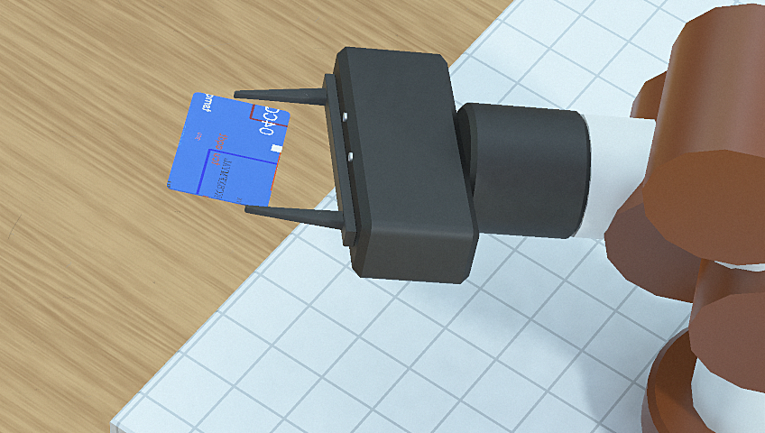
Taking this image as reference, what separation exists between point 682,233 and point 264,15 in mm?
1479

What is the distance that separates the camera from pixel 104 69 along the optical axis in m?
2.85

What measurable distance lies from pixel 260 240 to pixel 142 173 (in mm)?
136

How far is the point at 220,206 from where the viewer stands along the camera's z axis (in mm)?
2758

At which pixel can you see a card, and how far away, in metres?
[229, 150], 1.567 metres

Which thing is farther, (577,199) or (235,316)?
(235,316)

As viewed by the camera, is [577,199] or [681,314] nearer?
[577,199]

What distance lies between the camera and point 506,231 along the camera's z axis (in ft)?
5.20

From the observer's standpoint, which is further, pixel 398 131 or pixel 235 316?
pixel 235 316

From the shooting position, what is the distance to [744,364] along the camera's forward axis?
153.9 centimetres

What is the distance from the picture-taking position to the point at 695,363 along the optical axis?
1.65 meters

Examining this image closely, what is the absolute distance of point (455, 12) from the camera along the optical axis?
292.0 cm

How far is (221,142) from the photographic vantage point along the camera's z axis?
5.152ft

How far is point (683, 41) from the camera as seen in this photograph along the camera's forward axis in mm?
1478

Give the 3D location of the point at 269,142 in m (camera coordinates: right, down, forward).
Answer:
(-0.061, -0.039, 1.577)

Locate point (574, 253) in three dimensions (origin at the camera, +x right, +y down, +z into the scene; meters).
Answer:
(0.113, 0.022, 1.739)

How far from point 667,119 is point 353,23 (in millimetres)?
1474

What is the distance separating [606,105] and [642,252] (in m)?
0.23
